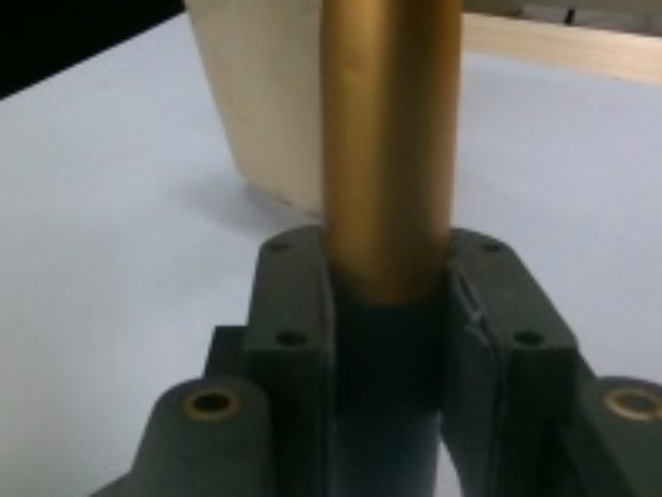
From the viewpoint of this photo, the spot at 78,92 is 20.9 inches away.
The camera sees the spot at 112,183 at a depth of 15.9 inches.
The photo places the spot at 492,21 at a depth of 21.3 inches.
For the spot at 650,209 versus the spot at 132,85, the deeper object is the spot at 132,85.
